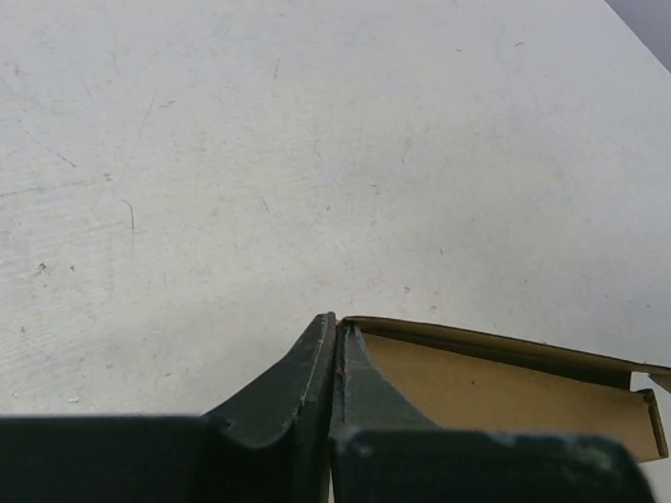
Point 220,250 sits 0.249 m from the camera.
The depth of point 75,284 is 0.220 m.
The front-to-back separation from point 486,270 back to point 638,222 is 0.069 m.
The 3D distance between point 220,250 and point 75,284 comes to 0.065 m.
The estimated depth of point 541,135 from the camera is 0.380 m.
